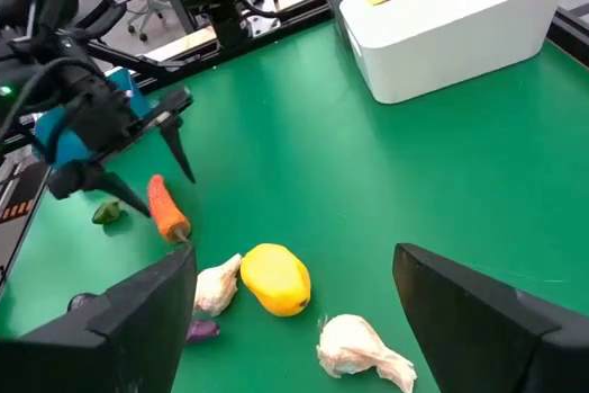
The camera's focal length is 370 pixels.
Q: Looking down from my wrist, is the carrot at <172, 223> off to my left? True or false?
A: true
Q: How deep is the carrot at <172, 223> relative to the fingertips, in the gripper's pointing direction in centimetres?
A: 26.7
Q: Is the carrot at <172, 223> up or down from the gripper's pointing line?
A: down
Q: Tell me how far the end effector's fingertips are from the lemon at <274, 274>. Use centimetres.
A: 19.0
